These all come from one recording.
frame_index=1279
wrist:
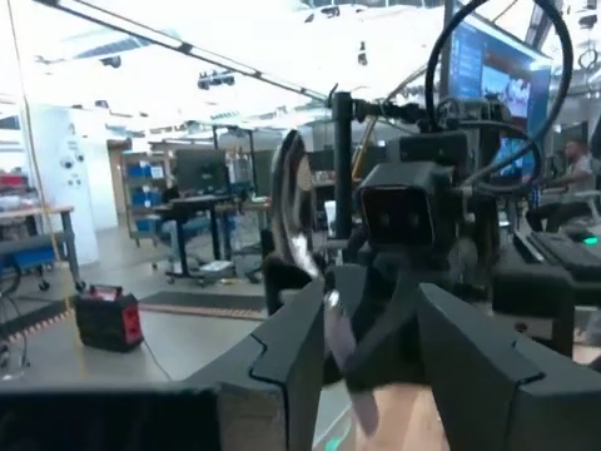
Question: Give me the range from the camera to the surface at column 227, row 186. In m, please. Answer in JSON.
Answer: {"answer_m": 4.64}

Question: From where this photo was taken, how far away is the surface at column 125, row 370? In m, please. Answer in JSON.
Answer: {"answer_m": 2.67}

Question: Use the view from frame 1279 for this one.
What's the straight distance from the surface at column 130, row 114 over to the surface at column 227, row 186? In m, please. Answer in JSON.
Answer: {"answer_m": 1.79}

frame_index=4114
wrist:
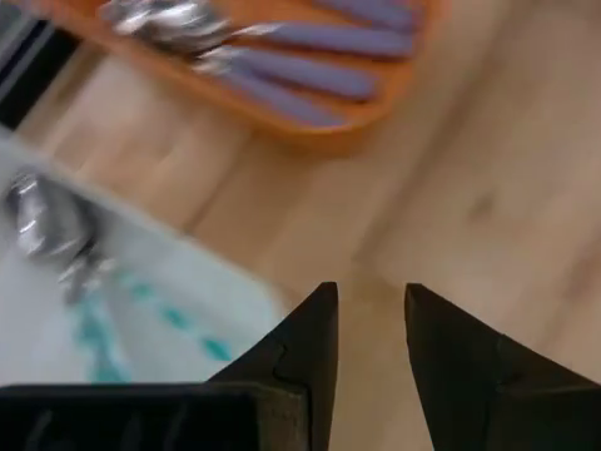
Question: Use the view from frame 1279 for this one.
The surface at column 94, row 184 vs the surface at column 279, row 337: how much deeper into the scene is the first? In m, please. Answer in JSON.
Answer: {"answer_m": 5.17}

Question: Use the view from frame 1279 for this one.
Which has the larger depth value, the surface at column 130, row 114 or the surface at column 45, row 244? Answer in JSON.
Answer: {"answer": "surface at column 130, row 114"}

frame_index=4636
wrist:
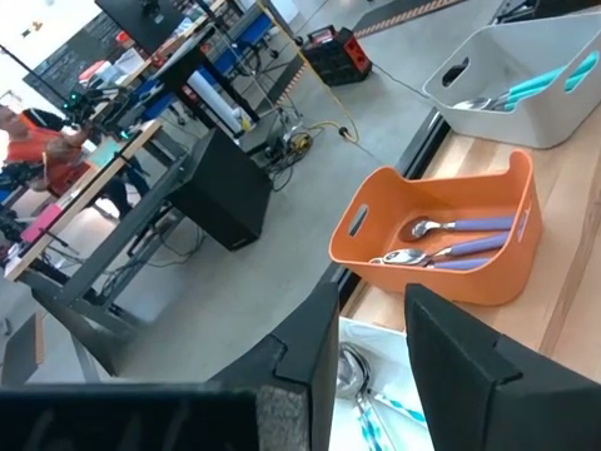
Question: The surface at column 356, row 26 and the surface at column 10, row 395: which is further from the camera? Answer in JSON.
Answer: {"answer": "surface at column 356, row 26"}

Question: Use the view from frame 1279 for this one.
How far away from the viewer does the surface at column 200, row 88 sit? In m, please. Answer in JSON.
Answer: {"answer_m": 5.28}

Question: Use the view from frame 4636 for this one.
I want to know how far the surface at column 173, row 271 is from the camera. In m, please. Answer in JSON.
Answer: {"answer_m": 3.08}

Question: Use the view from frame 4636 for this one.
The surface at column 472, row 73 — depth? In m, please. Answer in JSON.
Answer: {"answer_m": 0.56}

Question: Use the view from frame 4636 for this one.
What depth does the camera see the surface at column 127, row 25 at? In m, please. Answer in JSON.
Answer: {"answer_m": 2.80}

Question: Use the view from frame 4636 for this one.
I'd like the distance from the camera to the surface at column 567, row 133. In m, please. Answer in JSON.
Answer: {"answer_m": 0.42}

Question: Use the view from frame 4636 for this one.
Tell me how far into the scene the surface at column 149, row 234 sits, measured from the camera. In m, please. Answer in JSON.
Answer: {"answer_m": 3.11}

